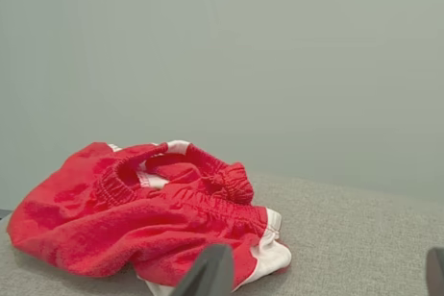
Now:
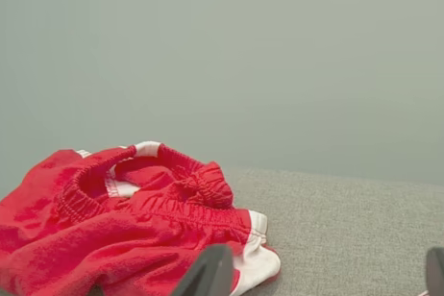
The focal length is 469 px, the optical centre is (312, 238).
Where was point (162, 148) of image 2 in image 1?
[191, 147]
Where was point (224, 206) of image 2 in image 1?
[245, 202]
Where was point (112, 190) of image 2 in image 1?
[144, 181]
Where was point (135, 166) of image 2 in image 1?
[165, 162]
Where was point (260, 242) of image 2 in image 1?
[274, 237]
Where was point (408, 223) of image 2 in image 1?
[408, 233]
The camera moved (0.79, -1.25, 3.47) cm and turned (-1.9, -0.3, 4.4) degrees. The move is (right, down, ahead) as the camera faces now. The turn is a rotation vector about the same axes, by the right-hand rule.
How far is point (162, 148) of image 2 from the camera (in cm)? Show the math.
Same point in image 1: (191, 147)
Lens distortion: small
Without the rotation = (191, 147) rotated by (1.9, 0.3, -4.4) degrees = (186, 140)
Parallax in x = 186 − 162 = 24 px
Pixels from centre = 186 − 312 = -126 px
Depth = (focal length × move right − pixels from centre × move ahead) / parallax = (469 × 0.79 − (-126) × 3.47) / 24 = (370.51 − (-437.22)) / 24 = 807.73 / 24 = 33.7 cm
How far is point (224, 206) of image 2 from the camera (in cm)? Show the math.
Same point in image 1: (245, 202)
Lens distortion: small
Without the rotation = (245, 202) rotated by (1.9, 0.3, -4.4) degrees = (244, 192)
Parallax in x = 244 − 224 = 20 px
Pixels from centre = 244 − 312 = -68 px
Depth = (focal length × move right − pixels from centre × move ahead) / parallax = (469 × 0.79 − (-68) × 3.47) / 20 = (370.51 − (-235.96)) / 20 = 606.47 / 20 = 30.3 cm
